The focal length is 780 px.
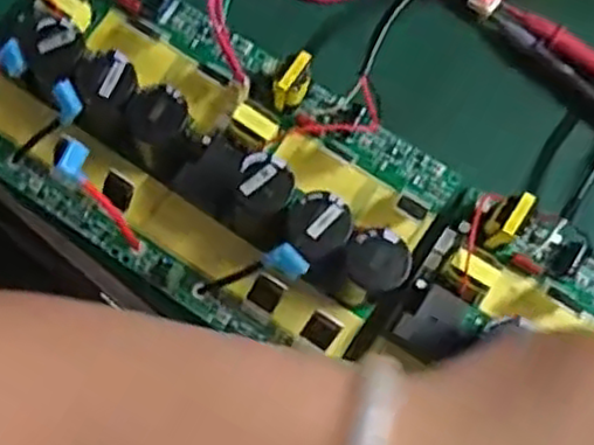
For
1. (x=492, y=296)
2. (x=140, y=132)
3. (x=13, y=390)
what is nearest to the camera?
(x=13, y=390)

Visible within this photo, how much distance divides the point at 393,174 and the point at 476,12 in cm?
10.2

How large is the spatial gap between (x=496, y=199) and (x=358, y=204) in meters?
0.067

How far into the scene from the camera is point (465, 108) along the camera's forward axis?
0.438 m

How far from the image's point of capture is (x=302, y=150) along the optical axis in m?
0.420

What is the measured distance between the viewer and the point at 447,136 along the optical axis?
432mm

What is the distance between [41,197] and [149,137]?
78 mm

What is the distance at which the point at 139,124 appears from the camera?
1.199 ft

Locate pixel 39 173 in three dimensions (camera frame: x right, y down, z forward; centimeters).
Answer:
(-13.7, -2.6, 40.4)

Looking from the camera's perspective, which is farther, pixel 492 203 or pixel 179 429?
pixel 492 203

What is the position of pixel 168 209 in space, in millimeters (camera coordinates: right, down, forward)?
(-68, -7, 408)

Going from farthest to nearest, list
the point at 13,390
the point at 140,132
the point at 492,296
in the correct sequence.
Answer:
the point at 492,296 → the point at 140,132 → the point at 13,390

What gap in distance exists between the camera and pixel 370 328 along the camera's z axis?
40.0 centimetres

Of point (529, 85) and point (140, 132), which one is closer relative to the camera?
point (140, 132)

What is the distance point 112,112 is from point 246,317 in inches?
4.78

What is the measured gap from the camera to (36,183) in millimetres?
402

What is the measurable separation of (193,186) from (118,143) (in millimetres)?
43

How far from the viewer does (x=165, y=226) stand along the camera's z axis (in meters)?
0.404

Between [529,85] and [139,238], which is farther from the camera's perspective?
[529,85]

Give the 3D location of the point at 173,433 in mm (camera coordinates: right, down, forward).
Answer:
(-47, 80, 290)

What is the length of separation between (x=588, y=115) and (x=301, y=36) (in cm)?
15.7

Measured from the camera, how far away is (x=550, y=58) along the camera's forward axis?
440 millimetres

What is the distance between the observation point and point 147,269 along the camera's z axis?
0.398m
